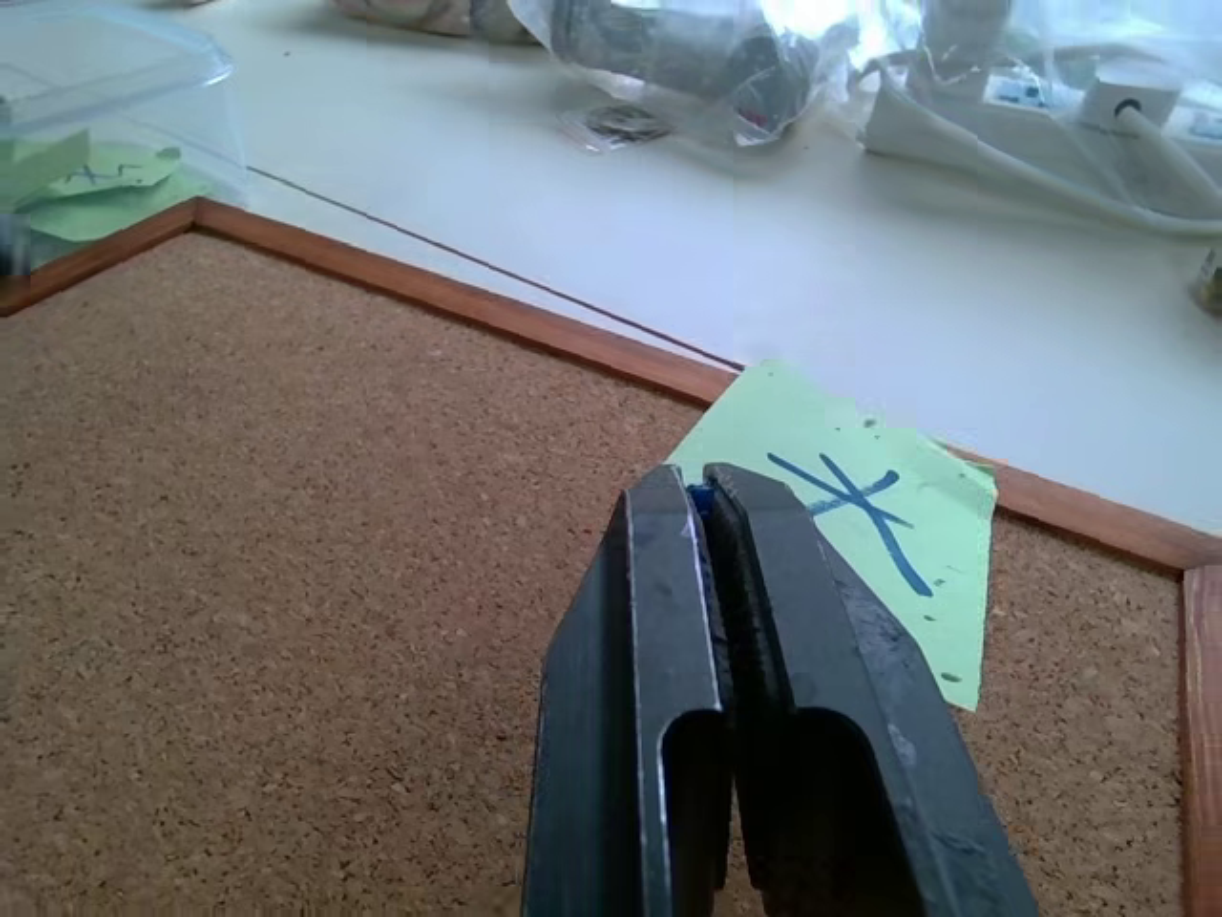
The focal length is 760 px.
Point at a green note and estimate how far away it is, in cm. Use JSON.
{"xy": [858, 526], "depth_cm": 18.3}
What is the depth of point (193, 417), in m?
0.220
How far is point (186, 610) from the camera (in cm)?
17.2
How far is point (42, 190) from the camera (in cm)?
30.5
